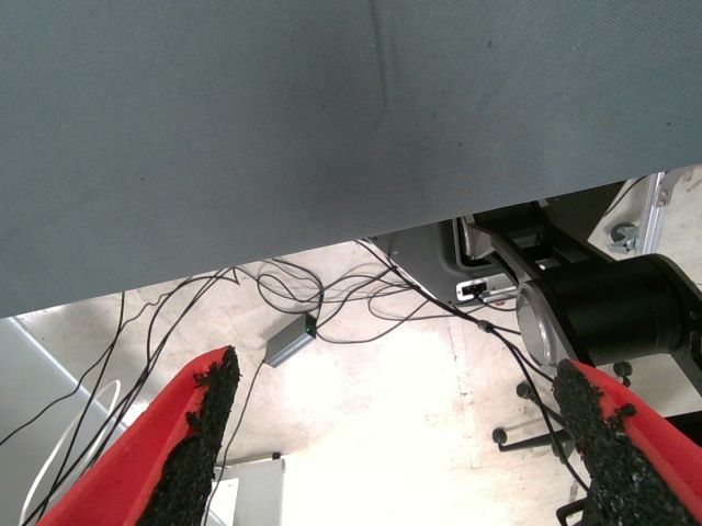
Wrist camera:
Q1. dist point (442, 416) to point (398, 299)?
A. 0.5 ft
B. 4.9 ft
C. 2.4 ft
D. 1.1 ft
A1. C

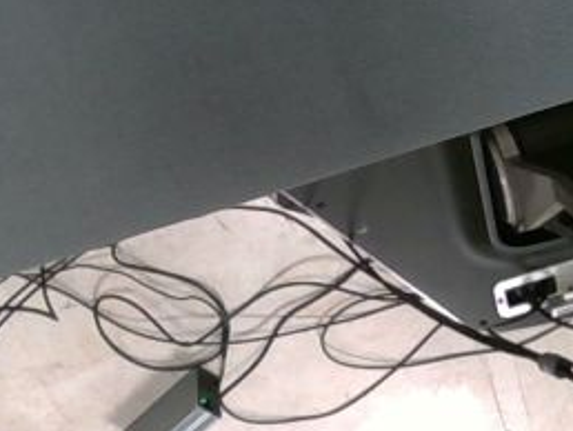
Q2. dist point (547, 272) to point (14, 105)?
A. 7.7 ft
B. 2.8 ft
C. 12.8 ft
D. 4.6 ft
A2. B

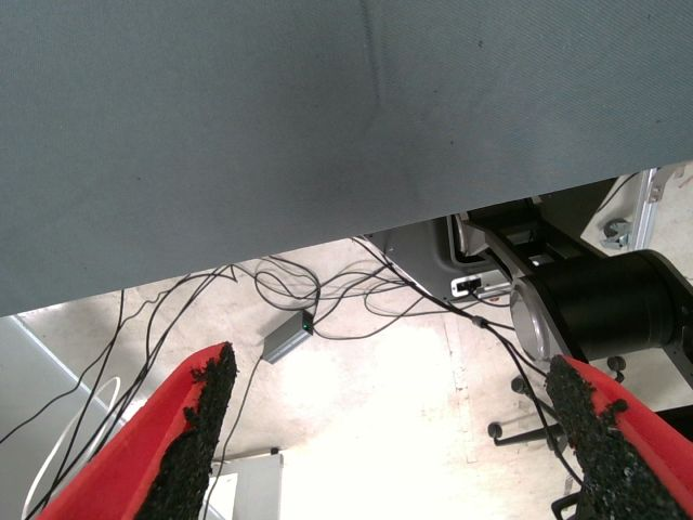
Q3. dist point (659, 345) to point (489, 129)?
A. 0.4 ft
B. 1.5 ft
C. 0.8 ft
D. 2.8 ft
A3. B

